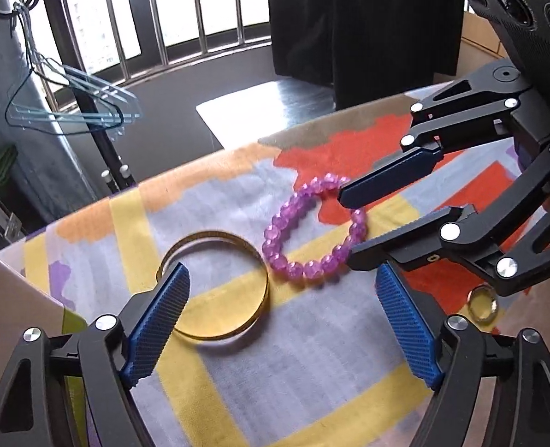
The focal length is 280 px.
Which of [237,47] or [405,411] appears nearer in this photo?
[405,411]

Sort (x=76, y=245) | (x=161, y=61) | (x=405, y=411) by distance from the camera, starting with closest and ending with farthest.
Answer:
(x=405, y=411) < (x=76, y=245) < (x=161, y=61)

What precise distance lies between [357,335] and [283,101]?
0.671 meters

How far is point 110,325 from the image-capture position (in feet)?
0.239

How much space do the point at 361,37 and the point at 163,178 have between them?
54.9 centimetres

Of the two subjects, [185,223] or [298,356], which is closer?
[298,356]

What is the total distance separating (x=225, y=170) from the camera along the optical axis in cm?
19.7

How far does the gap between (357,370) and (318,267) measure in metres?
0.059

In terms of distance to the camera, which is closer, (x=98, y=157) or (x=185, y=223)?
(x=185, y=223)

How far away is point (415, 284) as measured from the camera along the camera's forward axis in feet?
0.476

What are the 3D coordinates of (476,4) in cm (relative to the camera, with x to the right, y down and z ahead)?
(9.1, -9.4, 7.3)

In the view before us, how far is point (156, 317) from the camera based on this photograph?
89mm

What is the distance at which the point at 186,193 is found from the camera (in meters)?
0.187

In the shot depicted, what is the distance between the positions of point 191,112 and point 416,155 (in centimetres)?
82.4

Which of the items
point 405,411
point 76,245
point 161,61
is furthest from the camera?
point 161,61

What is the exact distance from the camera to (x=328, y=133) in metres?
0.221

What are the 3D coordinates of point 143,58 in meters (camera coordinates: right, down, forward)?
(-0.407, -0.488, 0.691)

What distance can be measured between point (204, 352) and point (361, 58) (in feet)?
2.063

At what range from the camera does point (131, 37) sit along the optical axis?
2.054 ft

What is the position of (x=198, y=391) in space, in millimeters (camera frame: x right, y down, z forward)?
(-37, 83, 119)

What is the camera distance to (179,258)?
161 mm

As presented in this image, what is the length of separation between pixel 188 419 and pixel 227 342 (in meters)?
0.047

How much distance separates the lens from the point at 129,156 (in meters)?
0.809
